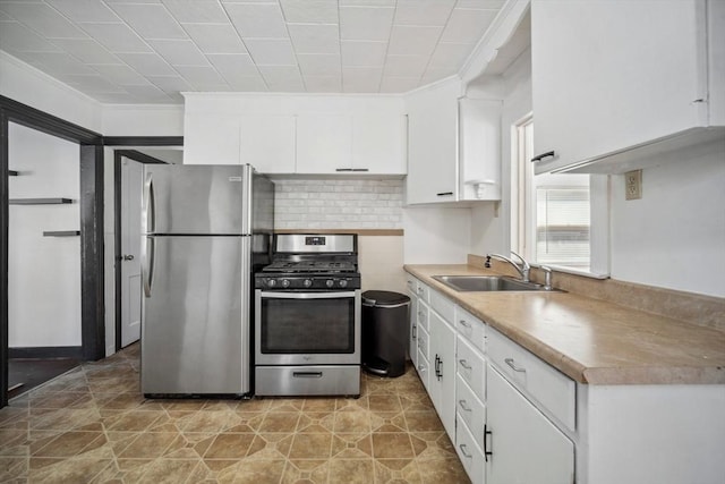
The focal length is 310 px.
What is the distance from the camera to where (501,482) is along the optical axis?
1.10 meters

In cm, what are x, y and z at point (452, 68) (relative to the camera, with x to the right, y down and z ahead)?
(70, -134, 239)

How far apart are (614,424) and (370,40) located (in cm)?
225

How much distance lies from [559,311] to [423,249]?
1866mm

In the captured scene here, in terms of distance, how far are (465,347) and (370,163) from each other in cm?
185

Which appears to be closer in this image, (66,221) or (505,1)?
(505,1)

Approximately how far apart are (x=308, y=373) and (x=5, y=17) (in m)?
2.91

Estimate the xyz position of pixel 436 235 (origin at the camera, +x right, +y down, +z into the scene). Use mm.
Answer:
(739, -68, 3064)

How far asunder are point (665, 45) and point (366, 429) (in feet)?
7.10

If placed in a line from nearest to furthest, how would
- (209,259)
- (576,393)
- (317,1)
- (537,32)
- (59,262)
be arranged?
(576,393), (537,32), (317,1), (209,259), (59,262)

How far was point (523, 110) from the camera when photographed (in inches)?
82.3

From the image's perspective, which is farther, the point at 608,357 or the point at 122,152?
the point at 122,152

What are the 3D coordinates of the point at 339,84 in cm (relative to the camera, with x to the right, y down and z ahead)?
(-20, -134, 262)

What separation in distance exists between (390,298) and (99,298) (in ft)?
9.18

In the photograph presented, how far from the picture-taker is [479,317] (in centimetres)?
126

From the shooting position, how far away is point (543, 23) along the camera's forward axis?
129 cm

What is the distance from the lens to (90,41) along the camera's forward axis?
205 cm

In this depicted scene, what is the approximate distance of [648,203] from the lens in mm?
1223

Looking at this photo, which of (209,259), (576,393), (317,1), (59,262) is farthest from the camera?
(59,262)

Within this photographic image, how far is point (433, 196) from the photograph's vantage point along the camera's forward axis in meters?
2.58

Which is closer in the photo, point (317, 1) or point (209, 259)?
point (317, 1)

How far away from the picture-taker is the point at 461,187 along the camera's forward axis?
2.41 meters

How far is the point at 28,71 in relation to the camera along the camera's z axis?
2379mm
